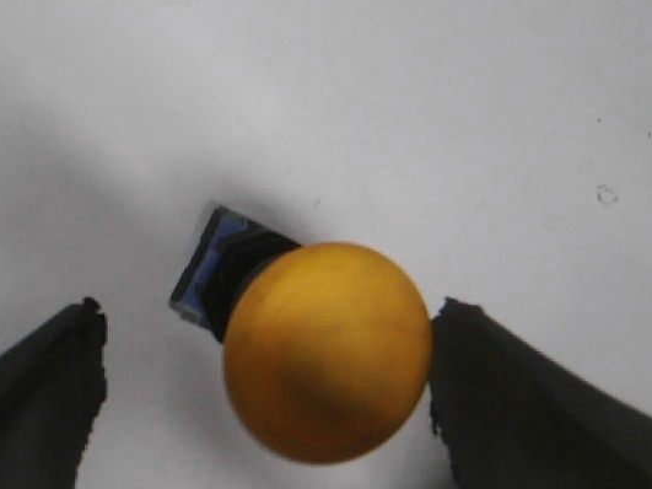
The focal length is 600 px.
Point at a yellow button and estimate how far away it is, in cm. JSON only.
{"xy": [327, 355], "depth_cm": 10.3}
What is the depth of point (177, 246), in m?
0.171
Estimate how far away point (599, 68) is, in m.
0.205
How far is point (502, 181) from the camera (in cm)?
19.8
